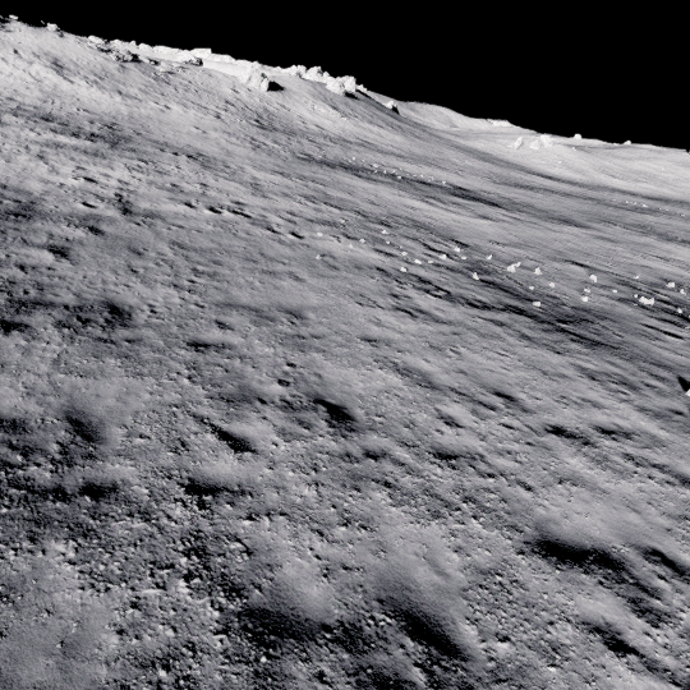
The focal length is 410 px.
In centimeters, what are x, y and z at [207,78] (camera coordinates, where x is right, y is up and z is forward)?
(-1720, 3366, 5372)

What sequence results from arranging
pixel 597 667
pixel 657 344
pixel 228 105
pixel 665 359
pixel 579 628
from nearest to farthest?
pixel 597 667 → pixel 579 628 → pixel 665 359 → pixel 657 344 → pixel 228 105

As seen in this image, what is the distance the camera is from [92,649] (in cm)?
411

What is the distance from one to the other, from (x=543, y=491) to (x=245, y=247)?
12.4 meters

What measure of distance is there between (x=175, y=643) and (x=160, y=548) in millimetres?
1167

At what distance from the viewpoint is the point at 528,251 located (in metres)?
21.7

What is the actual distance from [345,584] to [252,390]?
13.6ft

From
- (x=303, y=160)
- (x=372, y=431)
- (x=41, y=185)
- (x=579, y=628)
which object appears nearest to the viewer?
(x=579, y=628)

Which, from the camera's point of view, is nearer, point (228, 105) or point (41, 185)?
point (41, 185)

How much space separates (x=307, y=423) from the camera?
7.54m

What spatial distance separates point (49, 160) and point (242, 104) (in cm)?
3597

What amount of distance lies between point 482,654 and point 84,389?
290 inches

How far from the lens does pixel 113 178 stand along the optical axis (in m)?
19.9

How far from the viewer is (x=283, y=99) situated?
5783cm

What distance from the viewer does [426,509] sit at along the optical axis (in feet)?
20.4

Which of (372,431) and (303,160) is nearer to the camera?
(372,431)

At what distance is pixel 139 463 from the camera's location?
20.4ft

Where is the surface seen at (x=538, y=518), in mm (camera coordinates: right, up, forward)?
(3152, -2813, 6396)

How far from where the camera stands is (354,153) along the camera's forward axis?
144 feet

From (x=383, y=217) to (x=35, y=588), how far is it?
21052mm

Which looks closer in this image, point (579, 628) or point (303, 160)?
point (579, 628)

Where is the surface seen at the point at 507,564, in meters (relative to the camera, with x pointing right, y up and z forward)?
(2.32, -3.11, 5.60)

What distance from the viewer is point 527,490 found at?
689 centimetres
